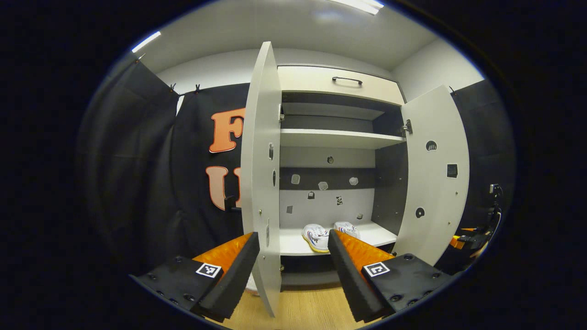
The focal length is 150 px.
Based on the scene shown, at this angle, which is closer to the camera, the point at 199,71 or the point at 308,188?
the point at 308,188

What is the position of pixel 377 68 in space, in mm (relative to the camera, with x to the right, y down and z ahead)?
(983, -1298, 1098)

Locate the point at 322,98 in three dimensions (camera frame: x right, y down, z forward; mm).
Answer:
(118, -307, 512)

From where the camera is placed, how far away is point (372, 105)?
20.37 inches

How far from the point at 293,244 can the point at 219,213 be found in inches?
24.34

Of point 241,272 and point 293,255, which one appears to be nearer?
point 241,272

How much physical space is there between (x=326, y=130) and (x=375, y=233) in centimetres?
54.8

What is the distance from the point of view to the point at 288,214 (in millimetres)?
708

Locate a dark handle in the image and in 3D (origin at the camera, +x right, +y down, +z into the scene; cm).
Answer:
(347, 80), at (21.9, -39.3, 46.3)

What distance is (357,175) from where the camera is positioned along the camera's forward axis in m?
0.721

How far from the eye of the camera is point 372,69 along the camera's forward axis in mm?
1092

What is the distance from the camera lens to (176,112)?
85.0 centimetres

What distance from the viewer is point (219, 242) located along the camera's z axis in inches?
33.49

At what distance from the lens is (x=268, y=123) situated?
26.9 cm

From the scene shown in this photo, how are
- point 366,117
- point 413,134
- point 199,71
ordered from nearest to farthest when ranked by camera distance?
point 413,134 < point 366,117 < point 199,71

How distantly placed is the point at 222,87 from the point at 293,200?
112.7cm

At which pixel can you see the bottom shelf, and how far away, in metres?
(376, 234), 0.508 metres

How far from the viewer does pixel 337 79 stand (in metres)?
0.465

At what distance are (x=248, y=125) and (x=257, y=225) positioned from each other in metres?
0.155
